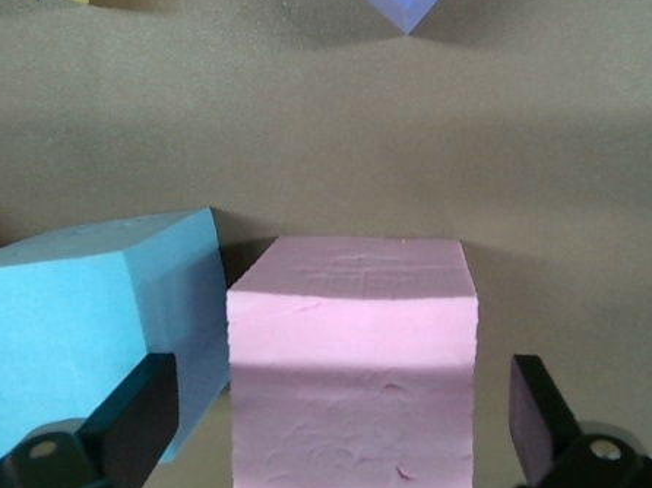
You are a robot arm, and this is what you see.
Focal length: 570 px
1. As a shutter curtain closes across the frame starting from the right, which is hidden last, the blue block at <41, 323> or the pink block at <353, 330>?
The blue block
2. If objects are stored in an array ordered by image column, with index 0 at the left, which gets index 0: the blue block at <41, 323> or the pink block at <353, 330>?
The blue block
